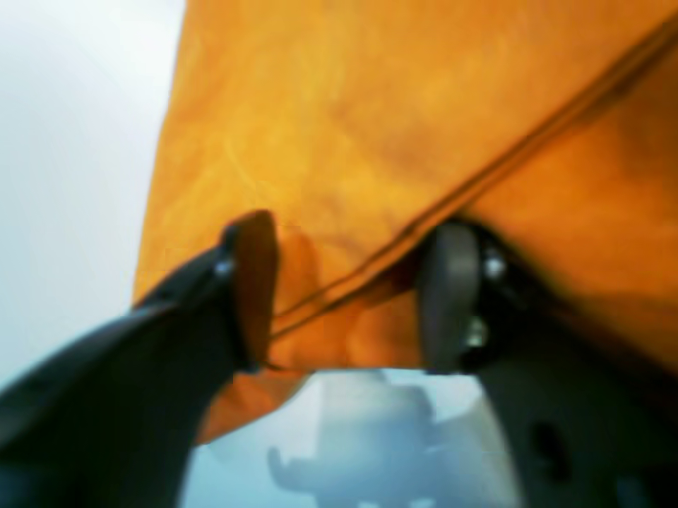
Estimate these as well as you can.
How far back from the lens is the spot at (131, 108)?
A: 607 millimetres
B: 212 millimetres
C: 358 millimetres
B: 212 millimetres

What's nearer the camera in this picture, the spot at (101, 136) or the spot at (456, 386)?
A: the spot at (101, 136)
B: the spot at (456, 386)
B: the spot at (456, 386)

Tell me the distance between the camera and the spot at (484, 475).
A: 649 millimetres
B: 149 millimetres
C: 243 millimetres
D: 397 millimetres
B: 149 millimetres

